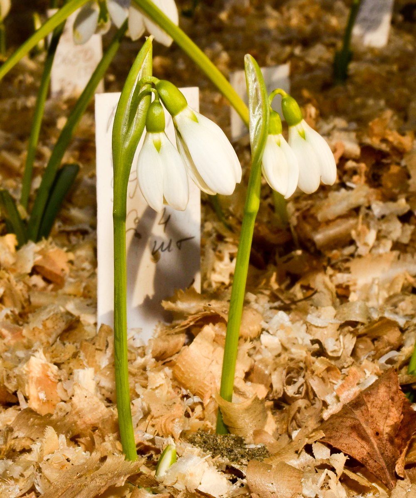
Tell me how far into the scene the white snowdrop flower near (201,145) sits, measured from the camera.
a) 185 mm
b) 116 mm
a) 185 mm

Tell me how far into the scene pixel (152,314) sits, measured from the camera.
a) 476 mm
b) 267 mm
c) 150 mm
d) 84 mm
b) 267 mm

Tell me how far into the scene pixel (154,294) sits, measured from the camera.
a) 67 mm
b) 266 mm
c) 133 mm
b) 266 mm

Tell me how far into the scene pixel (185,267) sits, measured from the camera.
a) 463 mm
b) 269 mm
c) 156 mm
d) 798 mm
b) 269 mm

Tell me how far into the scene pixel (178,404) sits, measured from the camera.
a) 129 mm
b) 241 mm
b) 241 mm

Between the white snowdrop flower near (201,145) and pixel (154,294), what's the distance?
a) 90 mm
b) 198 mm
a) 90 mm

